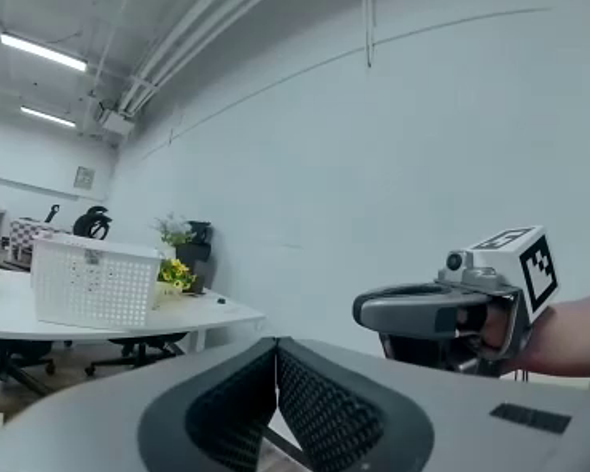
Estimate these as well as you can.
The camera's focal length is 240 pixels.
- In this picture, how far from the camera is the spot at <287, 306>? [feet] Answer in JSON.
- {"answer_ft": 4.0}
- I need to know: is the spot at <478, 292> nearer the camera than the spot at <93, 48> is? Answer in JSON.
- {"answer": true}
- Given the spot at <218, 133> and the spot at <243, 316>, return the one closer to the camera. Answer in JSON.
- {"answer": "spot at <243, 316>"}
- I want to know how far the spot at <93, 48> is from the spot at <379, 183>. [feet] Answer in JSON.
- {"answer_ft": 14.9}
